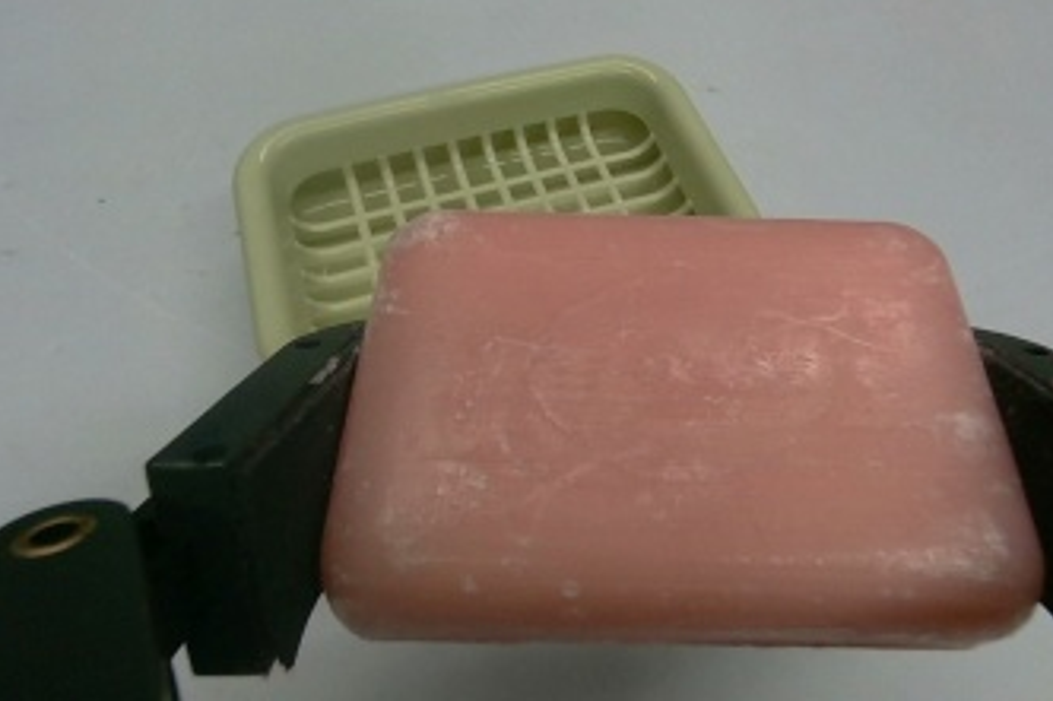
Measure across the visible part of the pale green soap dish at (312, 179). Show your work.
Physical size ≈ 12.1 cm
Opposite edges: (243, 249), (700, 117)
Size in pixels = sqrt((700 - 243)^2 + (249 - 117)^2) = 476 px
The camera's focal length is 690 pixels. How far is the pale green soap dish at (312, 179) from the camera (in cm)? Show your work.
Distance from the camera = focal length * physical size / size in pixels = 690 * 12.1 / 476 = 17.5 cm
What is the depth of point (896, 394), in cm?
7.5
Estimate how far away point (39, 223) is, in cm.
19.7
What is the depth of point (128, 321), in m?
0.183
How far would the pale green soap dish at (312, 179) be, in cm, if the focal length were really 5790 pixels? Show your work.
Distance from the camera = focal length * physical size / size in pixels = 5790 * 12.1 / 476 = 147.2 cm
